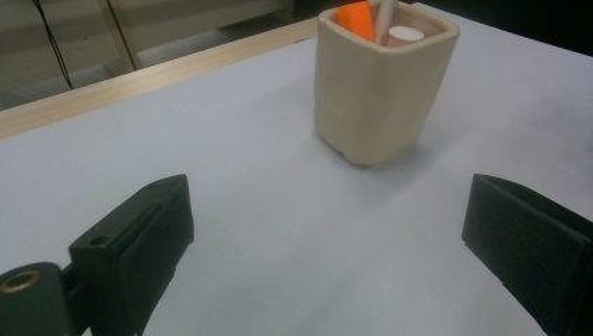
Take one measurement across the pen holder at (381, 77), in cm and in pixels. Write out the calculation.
Real size ≈ 9.6 cm
Opposite edges: (315, 80), (439, 88)
Size in pixels = √((439 − 315)² + (88 − 80)²) = 124 px
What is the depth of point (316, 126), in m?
0.28
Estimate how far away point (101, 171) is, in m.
0.26
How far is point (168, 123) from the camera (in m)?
0.30
